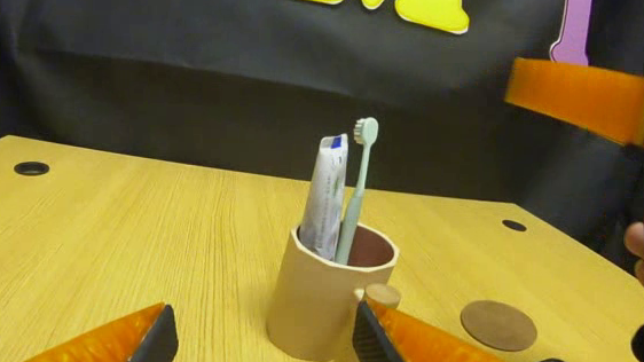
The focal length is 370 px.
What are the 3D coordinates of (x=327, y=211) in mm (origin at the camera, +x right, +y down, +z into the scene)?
(3, 21, 220)

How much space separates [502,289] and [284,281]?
29.2cm

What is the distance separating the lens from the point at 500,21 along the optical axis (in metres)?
0.57

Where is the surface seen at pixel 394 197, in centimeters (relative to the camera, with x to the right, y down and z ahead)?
(12.9, 3.4, 63.9)

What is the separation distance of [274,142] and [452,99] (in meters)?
0.33

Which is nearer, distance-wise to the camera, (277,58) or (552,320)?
(552,320)

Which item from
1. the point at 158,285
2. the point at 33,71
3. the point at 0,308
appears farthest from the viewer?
the point at 33,71

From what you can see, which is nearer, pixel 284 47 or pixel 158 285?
pixel 158 285

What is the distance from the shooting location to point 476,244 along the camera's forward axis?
0.50 metres

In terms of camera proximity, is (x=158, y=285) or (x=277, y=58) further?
(x=277, y=58)

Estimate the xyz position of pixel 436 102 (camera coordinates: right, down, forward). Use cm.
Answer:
(20.4, -15.3, 61.0)

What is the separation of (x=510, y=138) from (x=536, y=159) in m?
0.12

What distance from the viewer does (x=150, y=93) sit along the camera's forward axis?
50.3 cm

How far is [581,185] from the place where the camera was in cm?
75.6

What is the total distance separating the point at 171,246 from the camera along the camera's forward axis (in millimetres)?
326

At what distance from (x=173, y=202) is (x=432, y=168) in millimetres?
464

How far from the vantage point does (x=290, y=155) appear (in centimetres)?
59.7

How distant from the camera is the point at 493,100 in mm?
633

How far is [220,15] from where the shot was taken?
0.49 metres

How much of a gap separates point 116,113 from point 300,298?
468mm

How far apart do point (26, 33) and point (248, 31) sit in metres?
0.38

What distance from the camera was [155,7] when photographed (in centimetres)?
45.7

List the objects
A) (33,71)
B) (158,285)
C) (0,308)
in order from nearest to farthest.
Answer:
(0,308), (158,285), (33,71)
